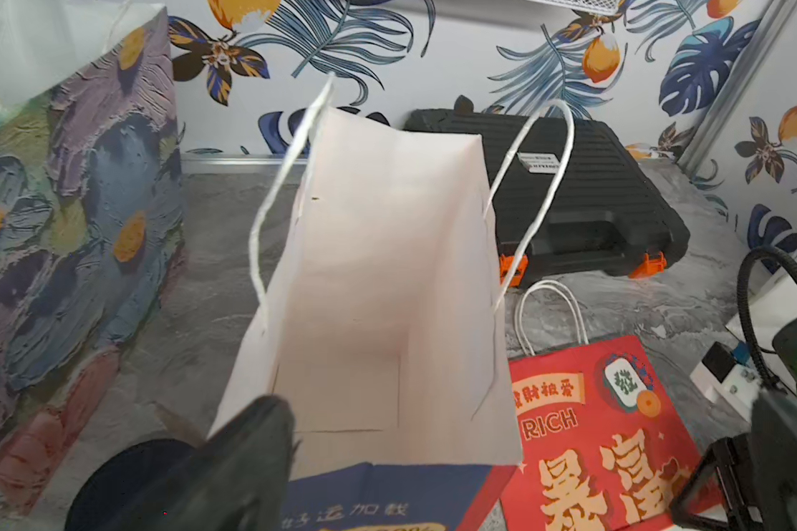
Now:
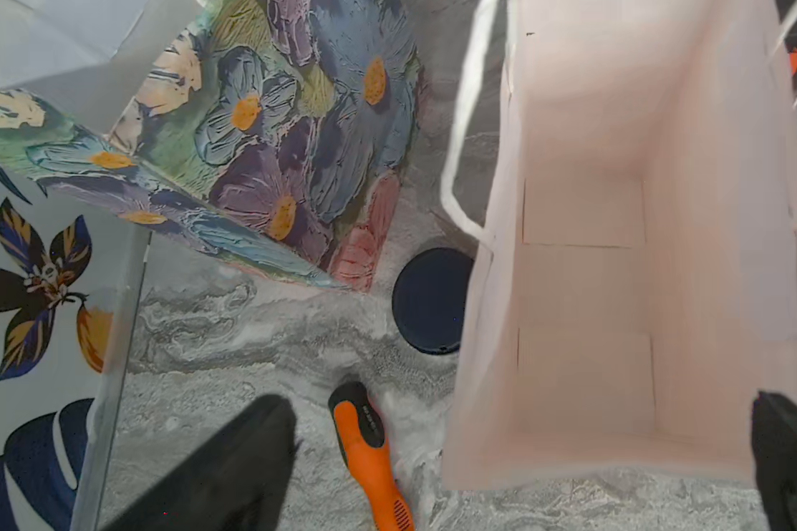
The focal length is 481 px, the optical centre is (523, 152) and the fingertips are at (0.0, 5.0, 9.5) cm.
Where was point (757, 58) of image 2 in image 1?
[482, 227]
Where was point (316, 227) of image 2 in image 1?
out of view
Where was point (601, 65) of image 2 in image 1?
[372, 233]
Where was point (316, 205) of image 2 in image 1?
[12, 361]
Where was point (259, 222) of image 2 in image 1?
out of view
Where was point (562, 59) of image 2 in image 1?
[340, 226]
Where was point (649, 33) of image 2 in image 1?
[412, 209]
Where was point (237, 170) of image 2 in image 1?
out of view
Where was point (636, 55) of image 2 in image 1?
[402, 227]
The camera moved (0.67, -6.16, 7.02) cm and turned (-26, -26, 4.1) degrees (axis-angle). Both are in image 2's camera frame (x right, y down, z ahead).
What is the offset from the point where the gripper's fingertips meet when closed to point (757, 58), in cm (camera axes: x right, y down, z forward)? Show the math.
Match in image 1: (482, 227)
Lens distortion: small, but non-square pixels can throw off triangulation
Estimated depth ≈ 21.4 cm
Right of the camera ≈ 10.4 cm
Down from the camera ≈ -3.9 cm
Offset = (right, down, depth) − fingertips = (10.4, -3.9, 21.4) − (0.0, 5.0, 9.5) = (10.4, -8.9, 11.9) cm
Between the fingers? no
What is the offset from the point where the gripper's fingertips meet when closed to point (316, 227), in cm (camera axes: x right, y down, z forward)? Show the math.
Match in image 1: out of view, so can't triangulate
Estimated depth ≈ 32.4 cm
Right of the camera ≈ -13.9 cm
Down from the camera ≈ 4.7 cm
Offset = (right, down, depth) − fingertips = (-13.9, 4.7, 32.4) − (0.0, 5.0, 9.5) = (-13.9, -0.3, 22.9) cm
Between the fingers? no
